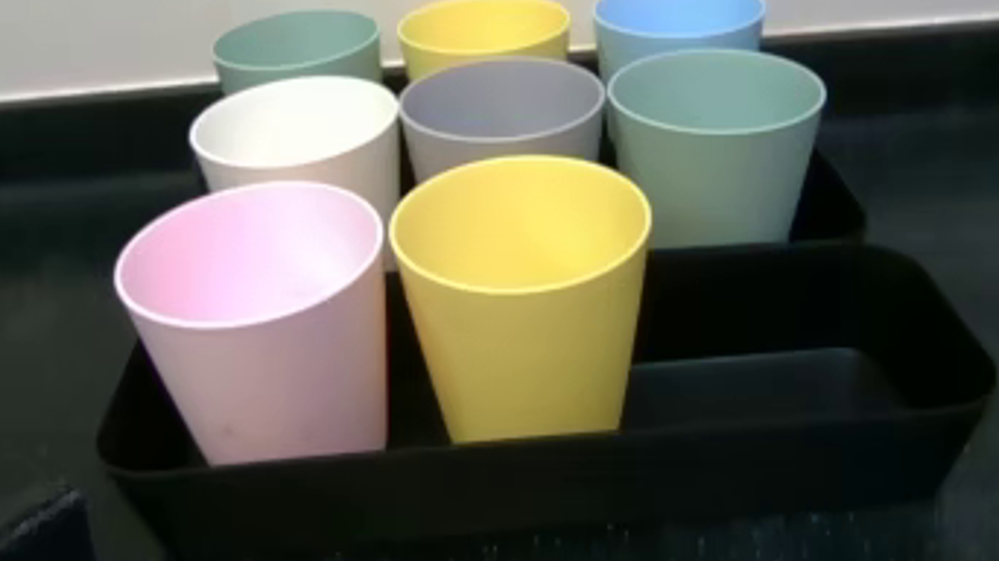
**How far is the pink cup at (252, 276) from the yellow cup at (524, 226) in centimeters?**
8.8cm

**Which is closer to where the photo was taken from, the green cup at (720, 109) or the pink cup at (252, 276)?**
the pink cup

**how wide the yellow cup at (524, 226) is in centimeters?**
6.3cm

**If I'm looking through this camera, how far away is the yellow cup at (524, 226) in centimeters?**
30.4cm

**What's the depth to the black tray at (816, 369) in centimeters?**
33.4cm

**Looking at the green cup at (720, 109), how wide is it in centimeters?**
6.4cm

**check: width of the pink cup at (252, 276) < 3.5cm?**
nope

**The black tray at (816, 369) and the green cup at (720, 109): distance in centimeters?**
10.7cm

